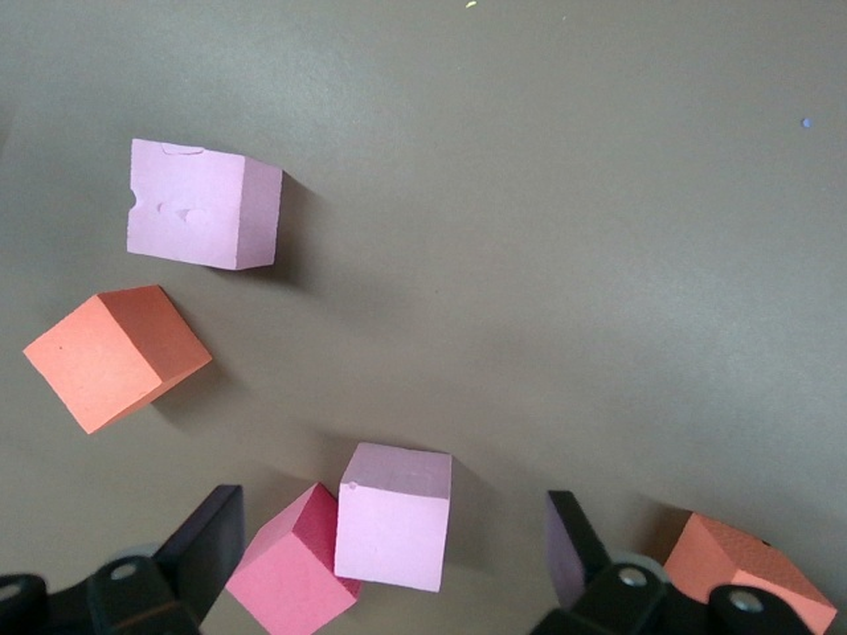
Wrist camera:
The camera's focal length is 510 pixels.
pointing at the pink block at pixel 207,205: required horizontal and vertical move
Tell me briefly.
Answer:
It needs 10.6 cm left and 11.4 cm up.
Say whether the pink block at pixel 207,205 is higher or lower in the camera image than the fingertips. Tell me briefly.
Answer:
The pink block at pixel 207,205 is higher in the camera image.
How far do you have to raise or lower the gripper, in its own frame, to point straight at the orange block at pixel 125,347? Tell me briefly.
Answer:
You'd move 3.8 cm up.
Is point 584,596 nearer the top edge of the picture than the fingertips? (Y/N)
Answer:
N.
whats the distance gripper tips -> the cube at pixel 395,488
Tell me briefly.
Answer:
13.3 cm, roughly.
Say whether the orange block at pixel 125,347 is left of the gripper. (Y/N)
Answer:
Y
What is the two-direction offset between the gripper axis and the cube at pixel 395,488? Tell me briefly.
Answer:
It's 0.9 cm left and 4.4 cm down.
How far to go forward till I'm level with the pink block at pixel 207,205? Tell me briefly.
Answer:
About 11.5 cm.
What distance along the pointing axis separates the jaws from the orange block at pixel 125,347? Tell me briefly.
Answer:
12.5 cm along the approach axis.
